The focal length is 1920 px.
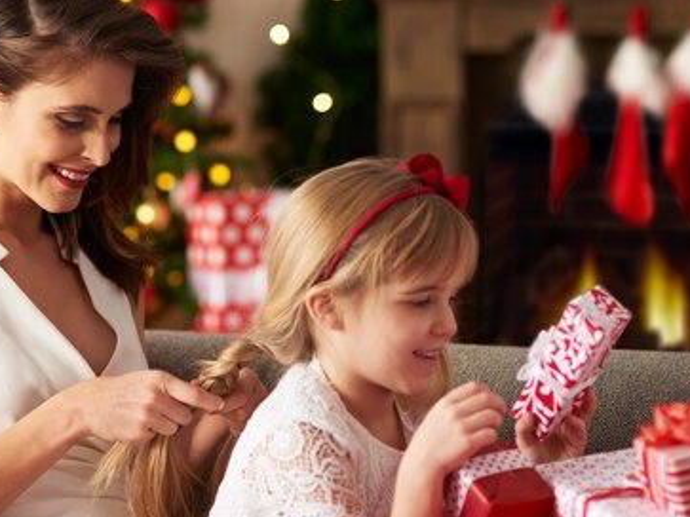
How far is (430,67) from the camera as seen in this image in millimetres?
4758

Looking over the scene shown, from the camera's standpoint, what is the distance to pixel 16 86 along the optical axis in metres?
2.01

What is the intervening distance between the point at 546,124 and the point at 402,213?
111 inches

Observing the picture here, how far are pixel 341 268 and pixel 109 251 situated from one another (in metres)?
0.39

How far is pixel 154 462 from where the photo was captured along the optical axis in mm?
2048

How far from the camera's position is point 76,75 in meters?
2.00

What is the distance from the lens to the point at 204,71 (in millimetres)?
4497

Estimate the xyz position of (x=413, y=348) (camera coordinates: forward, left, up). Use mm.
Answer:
(1924, -68, -90)

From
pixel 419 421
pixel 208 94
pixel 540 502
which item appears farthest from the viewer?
pixel 208 94

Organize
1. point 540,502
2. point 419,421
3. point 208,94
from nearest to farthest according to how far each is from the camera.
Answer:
point 540,502 < point 419,421 < point 208,94

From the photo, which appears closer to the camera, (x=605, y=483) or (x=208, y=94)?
(x=605, y=483)

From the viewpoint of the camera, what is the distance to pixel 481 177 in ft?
16.0

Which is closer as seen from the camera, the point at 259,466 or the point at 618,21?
the point at 259,466

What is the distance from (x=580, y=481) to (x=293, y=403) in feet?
1.03

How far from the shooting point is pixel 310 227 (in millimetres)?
1967

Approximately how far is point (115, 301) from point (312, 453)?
1.37 ft

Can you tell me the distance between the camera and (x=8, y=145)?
2.02m

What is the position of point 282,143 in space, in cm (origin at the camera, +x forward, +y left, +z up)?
(486, 16, 29)

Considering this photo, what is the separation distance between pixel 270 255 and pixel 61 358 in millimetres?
255

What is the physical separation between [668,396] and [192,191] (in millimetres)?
2308

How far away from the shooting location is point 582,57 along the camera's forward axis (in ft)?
15.4

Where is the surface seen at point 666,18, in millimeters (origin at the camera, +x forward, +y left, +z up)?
(4642, -771, 577)

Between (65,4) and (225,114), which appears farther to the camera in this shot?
(225,114)
